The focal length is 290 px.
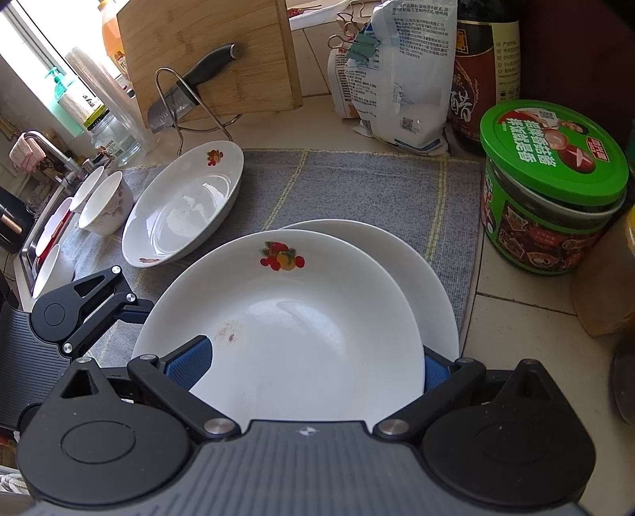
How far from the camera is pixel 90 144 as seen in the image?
736 mm

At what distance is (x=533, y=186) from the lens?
0.344 ft

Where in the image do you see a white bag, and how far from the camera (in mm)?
(400, 75), 183 mm

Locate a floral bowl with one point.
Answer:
(105,203)

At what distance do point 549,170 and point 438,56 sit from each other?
4.34 inches

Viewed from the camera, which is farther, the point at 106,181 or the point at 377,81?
the point at 106,181

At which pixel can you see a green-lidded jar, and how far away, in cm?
[551,187], 9.7 cm

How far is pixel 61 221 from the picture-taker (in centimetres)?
55.6

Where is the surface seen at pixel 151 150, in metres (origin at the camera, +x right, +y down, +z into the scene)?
(-0.310, -0.240, 0.493)

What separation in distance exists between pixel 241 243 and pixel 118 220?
1.020 ft

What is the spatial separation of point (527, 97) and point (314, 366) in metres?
0.244

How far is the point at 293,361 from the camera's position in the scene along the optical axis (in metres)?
0.151

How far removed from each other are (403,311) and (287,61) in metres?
0.243

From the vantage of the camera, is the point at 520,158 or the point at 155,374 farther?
the point at 520,158

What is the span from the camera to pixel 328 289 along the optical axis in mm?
157

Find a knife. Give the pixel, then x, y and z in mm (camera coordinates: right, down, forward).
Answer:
(198, 79), at (-124, -218, 268)

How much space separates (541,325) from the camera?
0.452ft

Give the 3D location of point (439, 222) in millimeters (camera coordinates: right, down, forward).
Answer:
(96, -35, 197)

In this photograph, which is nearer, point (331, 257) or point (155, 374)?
point (155, 374)

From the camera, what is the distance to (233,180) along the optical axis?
285 mm

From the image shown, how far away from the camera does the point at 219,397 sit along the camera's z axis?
152mm
